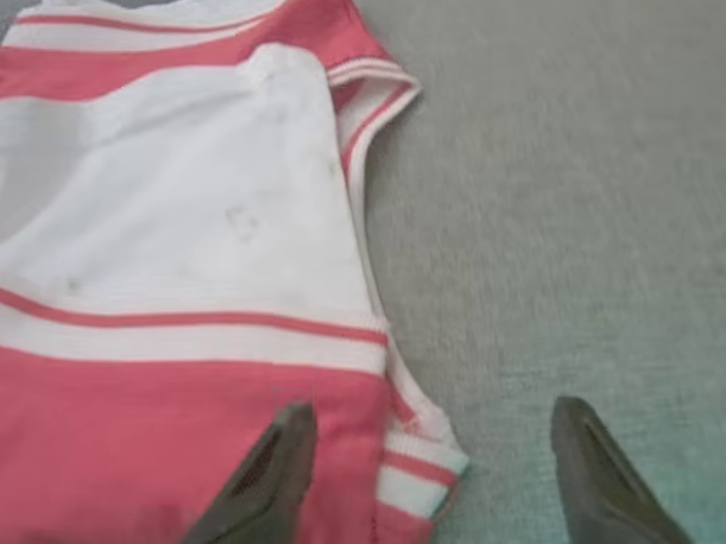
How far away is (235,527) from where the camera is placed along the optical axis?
0.246ft

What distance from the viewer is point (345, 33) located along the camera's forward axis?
0.230m

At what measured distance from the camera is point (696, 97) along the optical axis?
0.581 ft

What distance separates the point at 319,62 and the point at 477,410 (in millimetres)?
133

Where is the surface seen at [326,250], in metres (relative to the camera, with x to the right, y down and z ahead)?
(-0.009, -0.005, 0.153)

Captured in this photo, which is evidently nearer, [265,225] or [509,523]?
[509,523]

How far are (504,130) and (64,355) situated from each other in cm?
13.5

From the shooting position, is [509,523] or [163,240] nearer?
[509,523]

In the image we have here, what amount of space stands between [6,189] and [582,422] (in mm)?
178

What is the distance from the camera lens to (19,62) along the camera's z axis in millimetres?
273

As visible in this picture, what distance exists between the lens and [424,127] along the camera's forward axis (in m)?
0.193

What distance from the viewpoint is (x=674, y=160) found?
160mm

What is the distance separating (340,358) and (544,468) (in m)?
0.049

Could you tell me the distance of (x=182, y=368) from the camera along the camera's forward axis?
13.3cm

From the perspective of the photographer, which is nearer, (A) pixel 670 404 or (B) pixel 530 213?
(A) pixel 670 404

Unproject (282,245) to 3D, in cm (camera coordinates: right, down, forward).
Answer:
(-2.0, -0.6, 15.6)

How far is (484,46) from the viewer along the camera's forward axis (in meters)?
0.220

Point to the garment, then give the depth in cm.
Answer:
(20, 406), 13.7 cm
